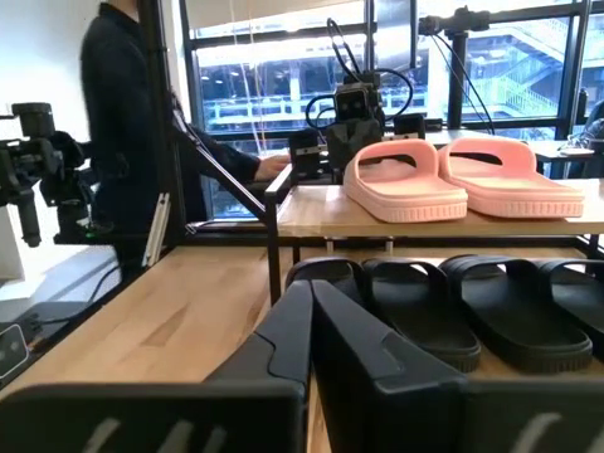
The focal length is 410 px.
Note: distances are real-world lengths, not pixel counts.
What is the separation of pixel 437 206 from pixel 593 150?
89.82 inches

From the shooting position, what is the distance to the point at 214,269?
0.65 metres

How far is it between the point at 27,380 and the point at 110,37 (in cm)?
72.9

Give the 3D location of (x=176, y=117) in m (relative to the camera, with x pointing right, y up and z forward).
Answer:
(-0.223, 0.193, 0.712)

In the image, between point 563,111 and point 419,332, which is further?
point 563,111

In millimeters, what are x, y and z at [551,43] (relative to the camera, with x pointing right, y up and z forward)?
(1995, 1469, 3404)

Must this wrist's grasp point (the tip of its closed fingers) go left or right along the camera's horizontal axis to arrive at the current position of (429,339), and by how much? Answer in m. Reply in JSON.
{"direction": "right", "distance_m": 0.123}

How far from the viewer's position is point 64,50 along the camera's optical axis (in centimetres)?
259.2

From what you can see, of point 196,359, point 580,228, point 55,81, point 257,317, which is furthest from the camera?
point 55,81

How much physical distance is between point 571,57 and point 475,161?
12.303ft

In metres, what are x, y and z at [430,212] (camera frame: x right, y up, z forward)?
(0.109, 0.012, 0.358)

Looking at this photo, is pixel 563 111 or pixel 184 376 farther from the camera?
pixel 563 111

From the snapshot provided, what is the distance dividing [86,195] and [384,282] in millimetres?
668

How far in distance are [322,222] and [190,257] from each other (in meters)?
0.38

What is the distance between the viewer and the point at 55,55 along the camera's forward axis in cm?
254.3

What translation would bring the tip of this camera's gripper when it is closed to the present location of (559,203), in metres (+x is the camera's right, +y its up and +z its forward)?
(0.215, 0.039, 0.252)

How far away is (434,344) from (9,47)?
2887mm

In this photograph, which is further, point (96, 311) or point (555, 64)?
point (555, 64)

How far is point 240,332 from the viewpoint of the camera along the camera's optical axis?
1.519 feet

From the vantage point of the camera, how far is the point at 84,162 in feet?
2.92

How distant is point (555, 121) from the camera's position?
11.652 feet

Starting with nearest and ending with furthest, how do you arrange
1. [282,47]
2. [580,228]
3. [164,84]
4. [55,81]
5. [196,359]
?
1. [580,228]
2. [196,359]
3. [164,84]
4. [55,81]
5. [282,47]

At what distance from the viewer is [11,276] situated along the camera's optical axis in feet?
8.35

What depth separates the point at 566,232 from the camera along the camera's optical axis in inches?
14.03

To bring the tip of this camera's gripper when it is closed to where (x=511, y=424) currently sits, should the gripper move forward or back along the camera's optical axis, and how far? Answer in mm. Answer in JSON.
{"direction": "back", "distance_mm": 73}

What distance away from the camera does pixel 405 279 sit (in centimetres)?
55.0

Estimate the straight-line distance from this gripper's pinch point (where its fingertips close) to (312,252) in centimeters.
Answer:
61.4
